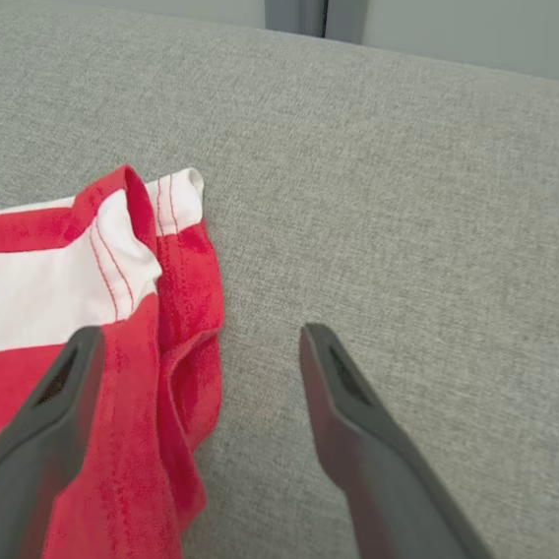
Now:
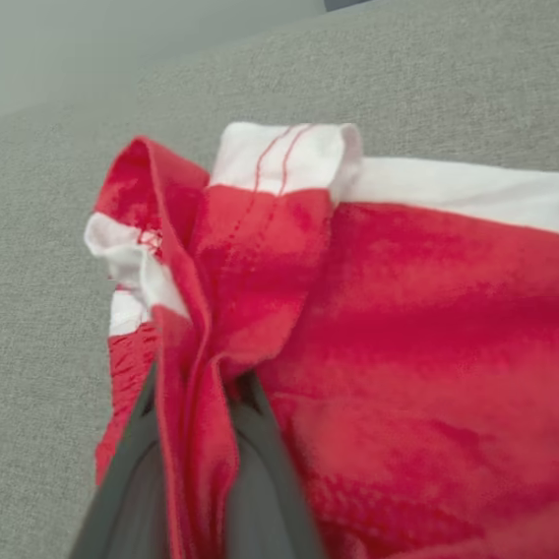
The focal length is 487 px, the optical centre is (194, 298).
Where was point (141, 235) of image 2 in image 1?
moved
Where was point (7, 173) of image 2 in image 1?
out of view
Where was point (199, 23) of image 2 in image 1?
out of view
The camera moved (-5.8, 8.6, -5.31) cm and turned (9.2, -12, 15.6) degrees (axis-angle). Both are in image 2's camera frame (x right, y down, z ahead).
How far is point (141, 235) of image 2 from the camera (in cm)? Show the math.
Same point in image 1: it moved, so can't triangulate
Depth by eye ~ 10.7 cm
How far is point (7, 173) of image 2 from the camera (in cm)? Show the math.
Same point in image 1: out of view, so can't triangulate
Depth by eye ~ 37.8 cm
